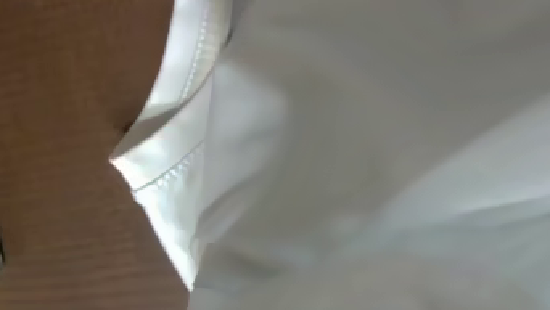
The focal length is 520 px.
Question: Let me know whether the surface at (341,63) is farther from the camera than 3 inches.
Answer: yes

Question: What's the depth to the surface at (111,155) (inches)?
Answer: 7.5 inches

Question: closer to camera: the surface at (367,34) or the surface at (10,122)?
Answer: the surface at (367,34)

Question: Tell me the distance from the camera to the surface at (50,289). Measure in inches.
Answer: 8.9 inches

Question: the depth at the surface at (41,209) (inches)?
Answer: 8.5 inches

